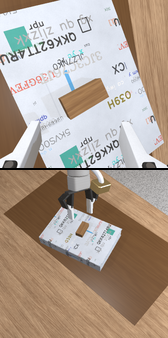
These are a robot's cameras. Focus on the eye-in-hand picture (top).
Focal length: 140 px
Find the gripper displacement, left-right and up-down in the camera view, that aligns it with the block located at (83, 98). [centimetres] Answer in a sentence. For a straight-on approach to the block located at (83, 98), shift the end effector 0.3 centimetres right and 1.2 centimetres up.
How far is the block located at (83, 98) beyond where the jaws currently end, along the gripper axis? [centimetres] Answer in a sentence. The block located at (83, 98) lies ahead of the gripper tips, along the gripper axis, by 3.5 centimetres.
